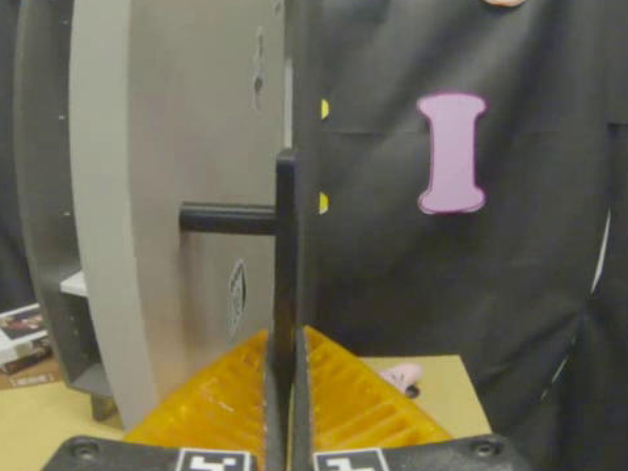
Question: dist the grey shoe cabinet at (45, 137) to the small pink shoe at (401, 375)? Roughly is fine. Spell it out.
Answer: eighty-three centimetres

Question: Depth reading at the small pink shoe at (401, 375)? Roughly is fine. Spell it out.
Answer: eighty-six centimetres

Question: Could you tell me how far apart point (376, 222) and point (9, 245) really are? Roughly is fine. Spell it out.
Answer: one hundred four centimetres

Question: Range to the grey shoe cabinet at (45, 137)? Roughly is fine. Spell it out.
Answer: fifty-one centimetres

Question: depth check: point (506, 0) vs point (9, 245), which is farther
Answer: point (9, 245)

Question: How far is point (489, 377) from where the picture was taken? Roughly is fine. Spell it out.
Answer: one hundred seventeen centimetres

